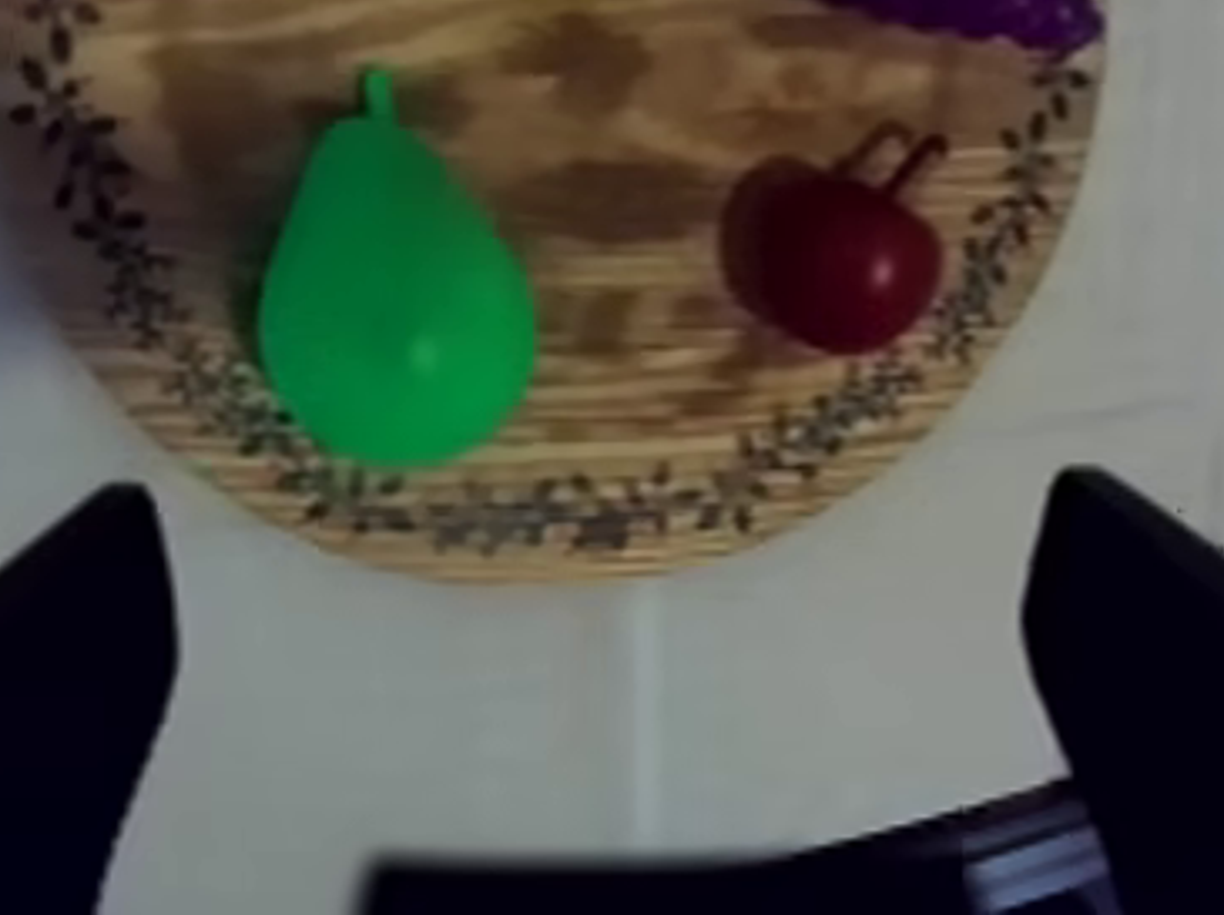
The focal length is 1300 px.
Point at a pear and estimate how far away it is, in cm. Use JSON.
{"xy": [394, 303], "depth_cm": 30.4}
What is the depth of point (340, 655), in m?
0.375
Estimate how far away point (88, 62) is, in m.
0.319
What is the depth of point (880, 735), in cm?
43.6
